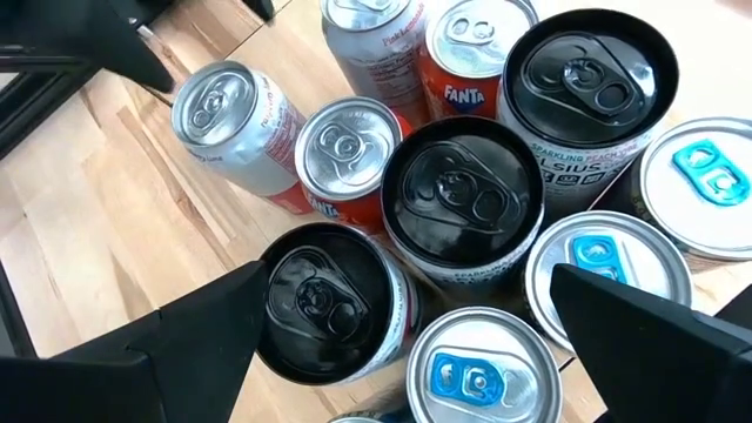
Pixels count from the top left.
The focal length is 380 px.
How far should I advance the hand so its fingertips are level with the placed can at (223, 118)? 118 millimeters
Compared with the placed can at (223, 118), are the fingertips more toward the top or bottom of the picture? bottom
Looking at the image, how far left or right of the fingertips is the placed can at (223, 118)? left by 99 millimeters
